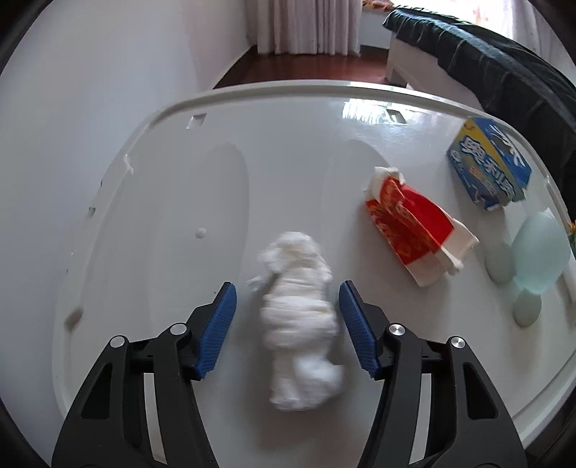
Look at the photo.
Question: How far is pixel (313,97) away from the tissue wad at (301,338), in centimetres?
Answer: 26.5

Question: How much is the distance from pixel (179,60) to pixel (221,309), in centimetres?
Answer: 90.4

Question: Report the depth value at the tissue wad at (301,338). Give it in centimetres.
Answer: 9.4

Question: Please report the distance between the lens and pixel (392,248). Give it in centimetres.
Answer: 13.8

Question: Measured from the camera, is pixel (359,414) farther than pixel (467,267)?
Answer: no

